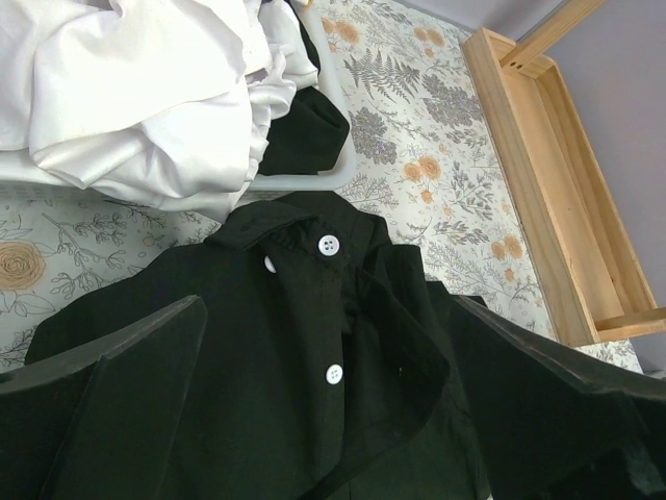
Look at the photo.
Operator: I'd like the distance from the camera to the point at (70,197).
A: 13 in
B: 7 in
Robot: A
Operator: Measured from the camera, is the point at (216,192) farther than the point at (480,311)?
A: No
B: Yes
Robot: B
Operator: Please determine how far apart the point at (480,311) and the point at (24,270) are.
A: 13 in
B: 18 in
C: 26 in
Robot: A
